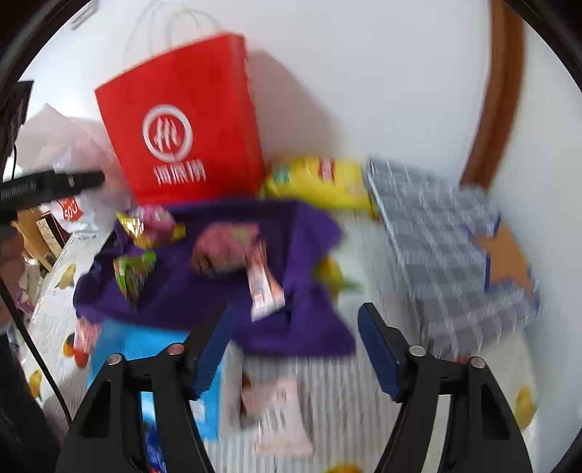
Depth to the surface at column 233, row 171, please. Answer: 28.8 centimetres.
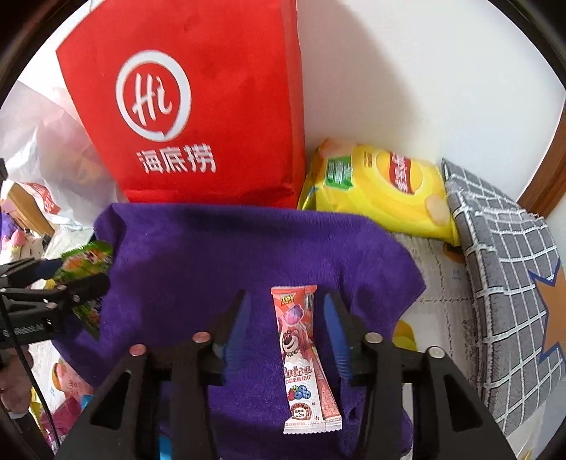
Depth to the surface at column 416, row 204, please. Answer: 19.8 centimetres.
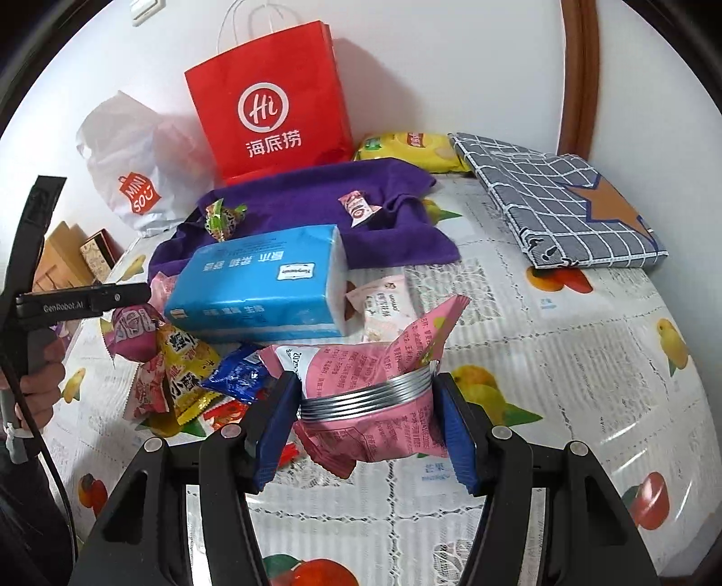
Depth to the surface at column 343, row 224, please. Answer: 32.3 centimetres.
